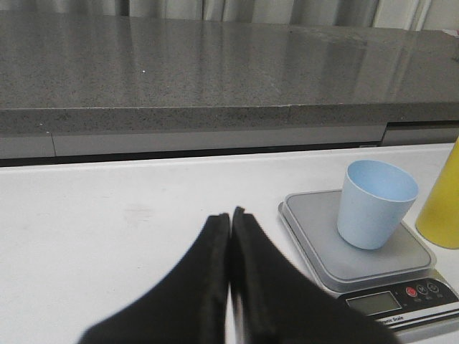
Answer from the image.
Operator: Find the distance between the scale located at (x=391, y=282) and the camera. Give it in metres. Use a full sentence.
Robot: The distance between the lens and the scale located at (x=391, y=282) is 0.386 metres.
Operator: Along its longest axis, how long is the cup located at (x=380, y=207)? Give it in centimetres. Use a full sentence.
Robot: End to end, the cup located at (x=380, y=207) spans about 10.1 centimetres.
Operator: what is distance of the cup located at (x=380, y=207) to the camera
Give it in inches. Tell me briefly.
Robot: The cup located at (x=380, y=207) sits 14.2 inches from the camera.
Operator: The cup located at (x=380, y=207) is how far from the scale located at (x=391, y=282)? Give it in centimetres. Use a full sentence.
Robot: In the real scene, the scale located at (x=391, y=282) and the cup located at (x=380, y=207) are separated by 9.2 centimetres, point to point.
